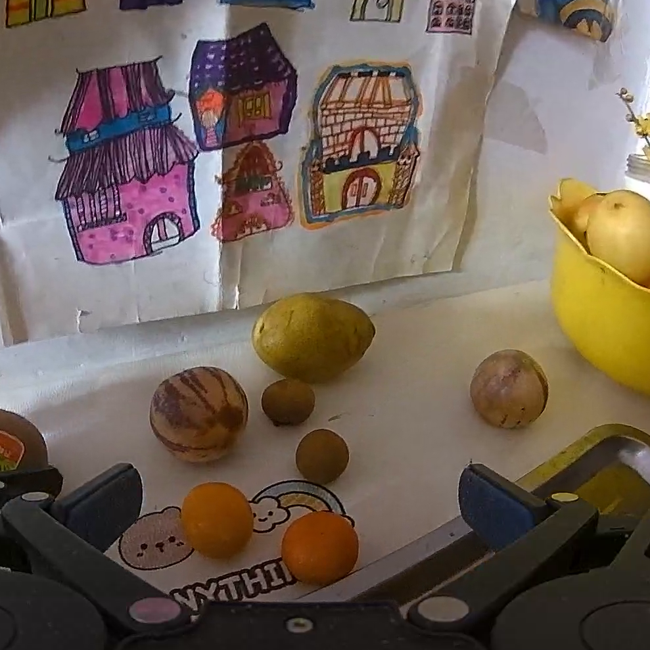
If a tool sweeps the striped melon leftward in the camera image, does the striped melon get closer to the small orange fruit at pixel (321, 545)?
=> No
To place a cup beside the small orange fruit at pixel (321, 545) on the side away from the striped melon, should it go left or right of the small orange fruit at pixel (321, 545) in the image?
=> Right
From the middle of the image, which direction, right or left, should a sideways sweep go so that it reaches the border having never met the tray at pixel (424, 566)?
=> Left
